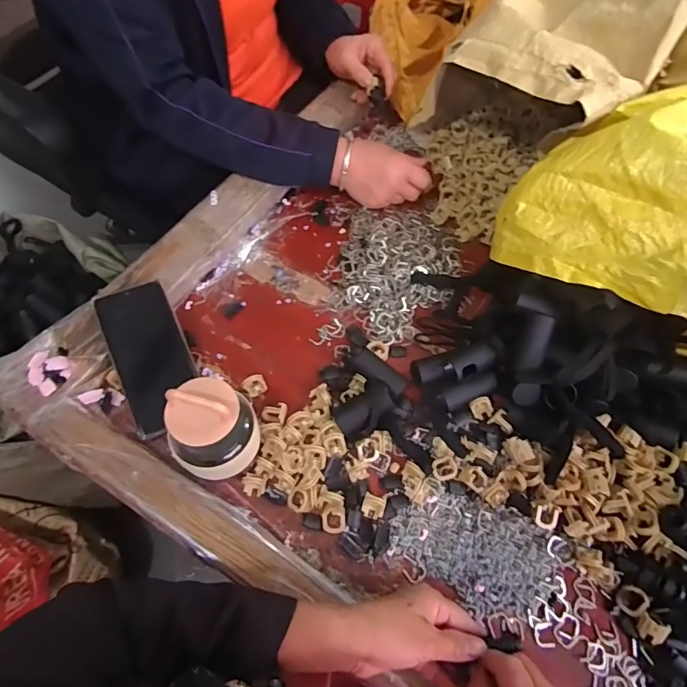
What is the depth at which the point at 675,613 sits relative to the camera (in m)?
0.399

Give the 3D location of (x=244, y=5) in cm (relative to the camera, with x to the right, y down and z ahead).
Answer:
(-13.5, -46.2, 62.7)

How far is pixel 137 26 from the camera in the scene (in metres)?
0.513

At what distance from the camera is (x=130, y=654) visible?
30.0 cm

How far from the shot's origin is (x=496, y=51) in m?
0.479

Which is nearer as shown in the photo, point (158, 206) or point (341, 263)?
point (341, 263)

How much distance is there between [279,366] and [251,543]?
19.2cm

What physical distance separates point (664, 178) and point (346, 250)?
13.70 inches

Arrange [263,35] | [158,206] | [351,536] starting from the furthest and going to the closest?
[158,206] → [263,35] → [351,536]

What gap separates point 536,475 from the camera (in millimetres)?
450

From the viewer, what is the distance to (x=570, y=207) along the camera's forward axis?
45.3cm

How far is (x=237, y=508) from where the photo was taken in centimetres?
44.2

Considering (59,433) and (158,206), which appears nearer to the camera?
(59,433)

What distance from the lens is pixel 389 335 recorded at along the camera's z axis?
21.43 inches

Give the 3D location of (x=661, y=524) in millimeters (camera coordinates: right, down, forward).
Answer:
(287, 163, 414)

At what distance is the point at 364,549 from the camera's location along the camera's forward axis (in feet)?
1.430

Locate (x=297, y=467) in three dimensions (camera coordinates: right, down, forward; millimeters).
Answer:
(-46, 124, 461)

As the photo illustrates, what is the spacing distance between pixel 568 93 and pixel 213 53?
1.417ft

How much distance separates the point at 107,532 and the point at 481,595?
0.916m

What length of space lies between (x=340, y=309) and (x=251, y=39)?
0.436 m

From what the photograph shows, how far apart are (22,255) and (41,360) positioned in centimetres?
41.5

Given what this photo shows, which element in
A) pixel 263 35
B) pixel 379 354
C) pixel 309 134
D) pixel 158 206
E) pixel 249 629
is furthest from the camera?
pixel 158 206

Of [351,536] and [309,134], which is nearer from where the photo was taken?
[351,536]
